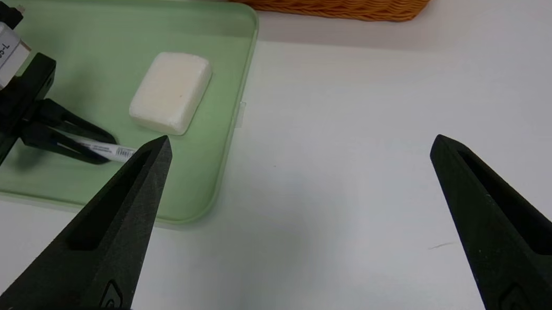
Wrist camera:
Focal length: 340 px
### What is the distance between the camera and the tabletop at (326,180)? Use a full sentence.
In this image, the depth of the tabletop at (326,180) is roughly 0.319 m.

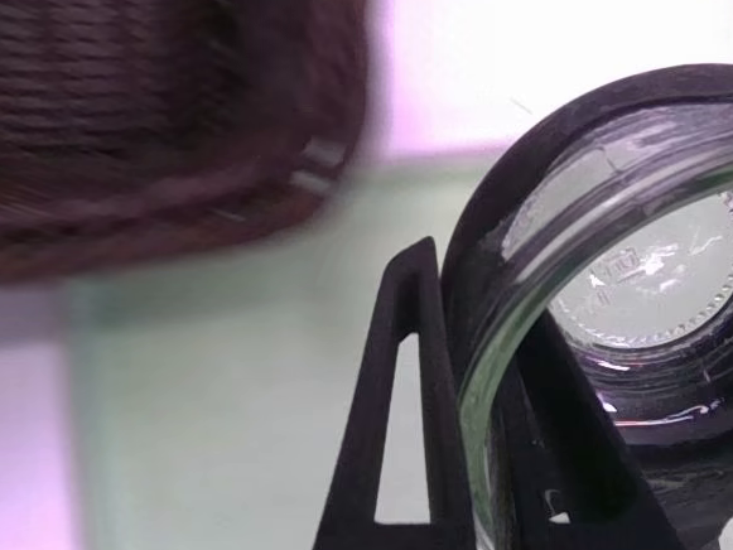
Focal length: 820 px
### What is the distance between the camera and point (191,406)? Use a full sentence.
In this image, the depth of point (191,406) is roughly 0.263 m.

